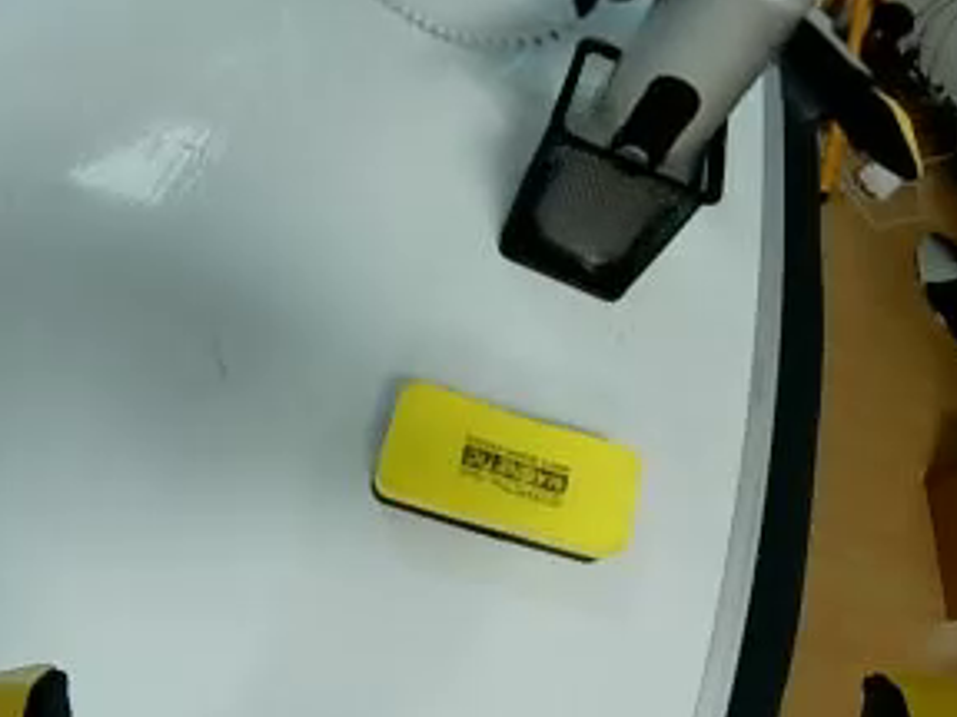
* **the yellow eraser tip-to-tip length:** 10.8 cm
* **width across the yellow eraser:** 4.9 cm
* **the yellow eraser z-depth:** 28.4 cm
